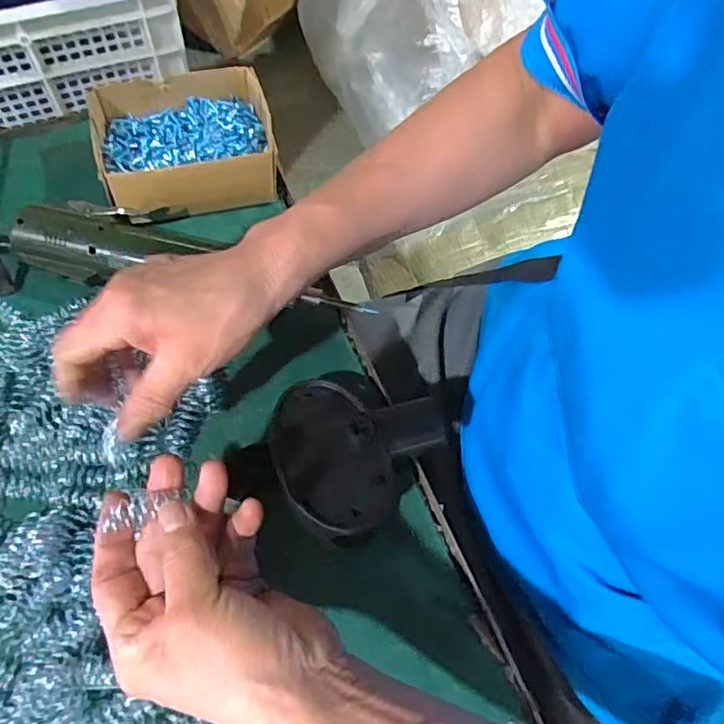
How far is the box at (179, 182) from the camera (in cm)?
45.8
